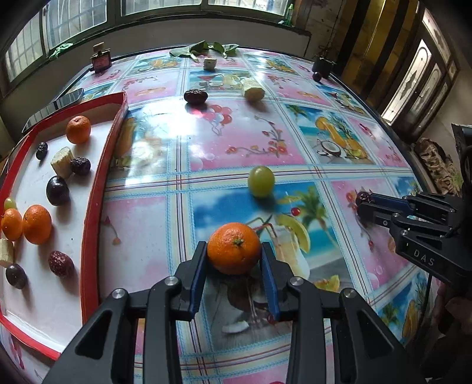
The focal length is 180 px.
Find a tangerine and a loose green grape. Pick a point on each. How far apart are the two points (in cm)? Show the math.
Tangerine: pixel (234, 247), depth ≈ 10.1 cm
Loose green grape: pixel (260, 181), depth ≈ 14.3 cm
Offset across the image ≈ 4.7 cm
Depth offset = 14.3 − 10.1 = 4.2 cm
Distance = √(offset across the image² + depth offset²) = √(4.7² + 4.2²) = 6.3 cm
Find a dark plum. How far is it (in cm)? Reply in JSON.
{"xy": [317, 76], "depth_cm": 34.6}
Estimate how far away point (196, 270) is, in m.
0.086
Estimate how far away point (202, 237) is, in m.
0.131
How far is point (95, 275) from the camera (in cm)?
9.3
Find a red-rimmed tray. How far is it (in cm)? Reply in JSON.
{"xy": [93, 189], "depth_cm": 10.7}
